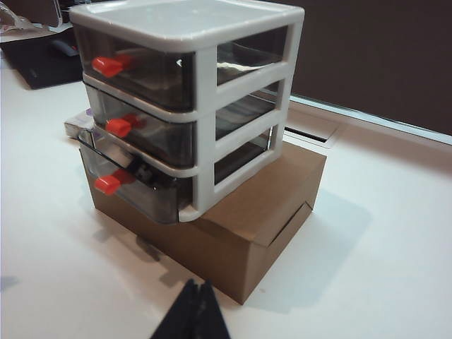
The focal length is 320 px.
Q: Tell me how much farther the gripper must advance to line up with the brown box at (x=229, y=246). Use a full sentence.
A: Moving straight along its axis, the tool tip reaches the level of the brown box at (x=229, y=246) after 144 millimetres.
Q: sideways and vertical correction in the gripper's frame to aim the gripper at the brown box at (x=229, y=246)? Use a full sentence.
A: In the gripper's own frame, pointing the fingers straight at the brown box at (x=229, y=246) calls for a shift of 6 millimetres right and 126 millimetres down.
